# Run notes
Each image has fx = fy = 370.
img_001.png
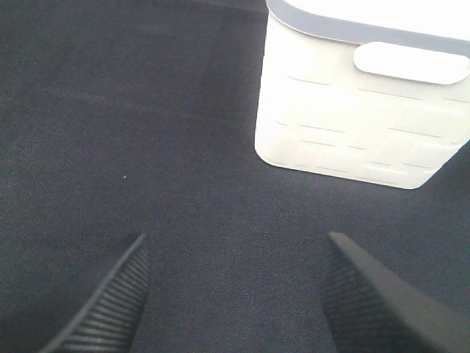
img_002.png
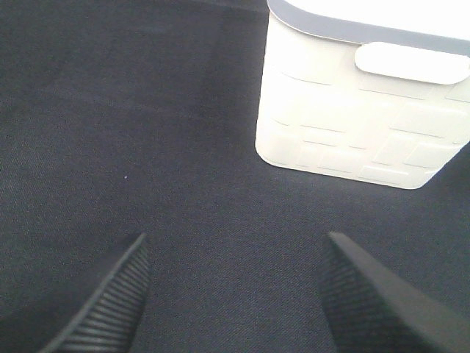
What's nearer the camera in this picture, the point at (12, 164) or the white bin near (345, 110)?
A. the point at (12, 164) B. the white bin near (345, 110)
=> B
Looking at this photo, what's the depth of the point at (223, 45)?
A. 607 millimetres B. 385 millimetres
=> A
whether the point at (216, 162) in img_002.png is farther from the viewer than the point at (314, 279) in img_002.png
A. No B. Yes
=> B
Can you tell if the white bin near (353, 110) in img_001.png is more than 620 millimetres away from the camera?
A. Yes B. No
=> B
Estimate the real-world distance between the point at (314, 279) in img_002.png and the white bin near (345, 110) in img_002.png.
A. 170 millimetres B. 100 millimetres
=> A
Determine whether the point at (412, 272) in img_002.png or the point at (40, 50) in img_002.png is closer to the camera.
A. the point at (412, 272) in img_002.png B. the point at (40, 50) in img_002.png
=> A
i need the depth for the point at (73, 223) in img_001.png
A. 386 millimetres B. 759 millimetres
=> A
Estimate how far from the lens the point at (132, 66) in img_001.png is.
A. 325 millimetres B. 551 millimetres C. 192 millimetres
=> B
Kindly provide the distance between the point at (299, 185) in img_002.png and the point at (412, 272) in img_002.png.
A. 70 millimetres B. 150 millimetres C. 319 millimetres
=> B
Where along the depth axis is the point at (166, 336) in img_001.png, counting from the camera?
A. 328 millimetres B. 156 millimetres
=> A
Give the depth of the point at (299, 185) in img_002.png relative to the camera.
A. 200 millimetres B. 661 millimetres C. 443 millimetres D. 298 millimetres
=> C
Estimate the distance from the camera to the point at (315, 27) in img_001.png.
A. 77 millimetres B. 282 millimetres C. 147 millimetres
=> B
